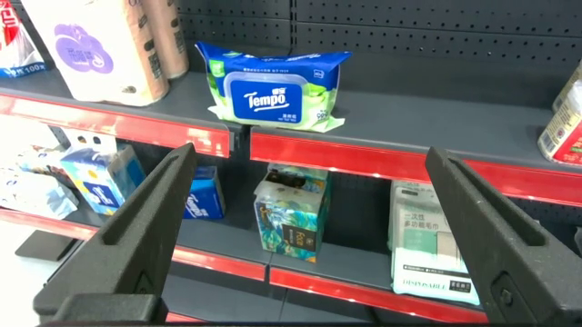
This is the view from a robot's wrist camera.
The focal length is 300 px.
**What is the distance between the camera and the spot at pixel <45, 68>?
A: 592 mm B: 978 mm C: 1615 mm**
A

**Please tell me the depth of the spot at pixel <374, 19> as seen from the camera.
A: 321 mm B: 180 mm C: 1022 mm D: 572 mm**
D

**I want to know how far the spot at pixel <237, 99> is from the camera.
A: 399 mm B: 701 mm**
A

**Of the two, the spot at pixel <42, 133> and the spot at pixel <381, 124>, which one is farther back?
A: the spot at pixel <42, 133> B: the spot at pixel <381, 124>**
A

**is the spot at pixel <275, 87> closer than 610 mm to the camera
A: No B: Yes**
B

